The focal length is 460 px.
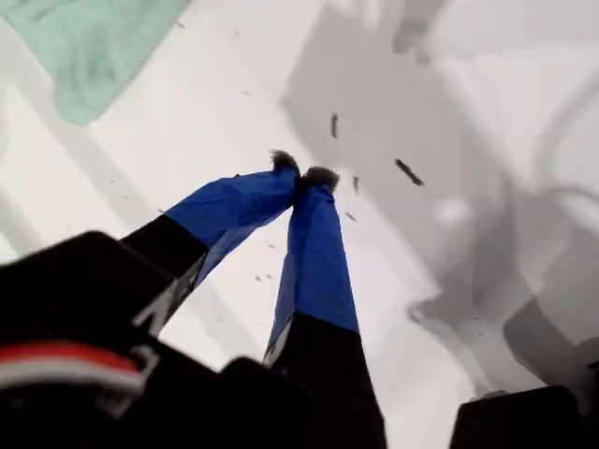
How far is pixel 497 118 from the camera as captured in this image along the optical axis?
0.177m

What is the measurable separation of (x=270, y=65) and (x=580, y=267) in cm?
16.0

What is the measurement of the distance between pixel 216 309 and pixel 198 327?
0.110 ft

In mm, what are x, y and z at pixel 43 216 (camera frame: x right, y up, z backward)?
(-222, 7, -406)

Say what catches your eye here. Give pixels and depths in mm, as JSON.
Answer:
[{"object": "shirt", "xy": [94, 48], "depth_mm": 284}]

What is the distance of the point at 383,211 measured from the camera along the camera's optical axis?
223 millimetres

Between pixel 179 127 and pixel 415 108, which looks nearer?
pixel 415 108

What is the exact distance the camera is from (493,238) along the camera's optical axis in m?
0.198

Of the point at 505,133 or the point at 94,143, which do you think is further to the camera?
the point at 94,143

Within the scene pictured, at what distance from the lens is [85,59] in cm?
29.1

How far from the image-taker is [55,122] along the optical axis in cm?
33.7

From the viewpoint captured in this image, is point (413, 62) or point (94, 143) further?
point (94, 143)

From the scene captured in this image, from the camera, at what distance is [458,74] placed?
177 mm

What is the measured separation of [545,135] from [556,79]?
20 mm

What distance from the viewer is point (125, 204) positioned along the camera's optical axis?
334 mm

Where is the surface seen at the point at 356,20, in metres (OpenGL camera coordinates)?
(0.024, 0.084, -0.190)

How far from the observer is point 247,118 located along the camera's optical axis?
0.241 m

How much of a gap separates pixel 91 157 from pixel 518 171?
0.921 feet
